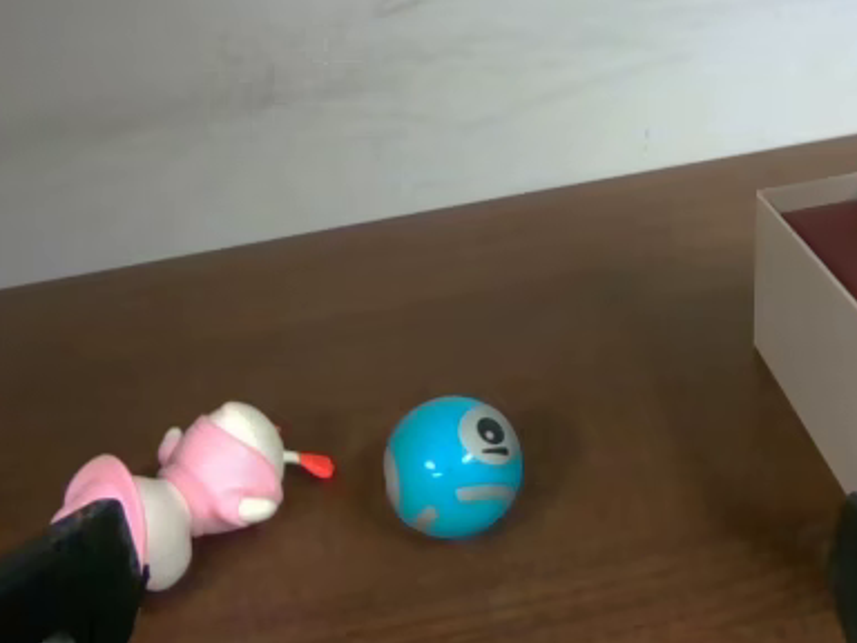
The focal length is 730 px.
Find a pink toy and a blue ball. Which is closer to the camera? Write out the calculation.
Pink toy: pixel (213, 496), depth ~ 32.0 cm
Blue ball: pixel (451, 454), depth ~ 28.8 cm
Comparison: 28.8 < 32.0
Closer to the camera: blue ball
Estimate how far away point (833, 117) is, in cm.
61.5
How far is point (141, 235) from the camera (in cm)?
63.3
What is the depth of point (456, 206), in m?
0.632
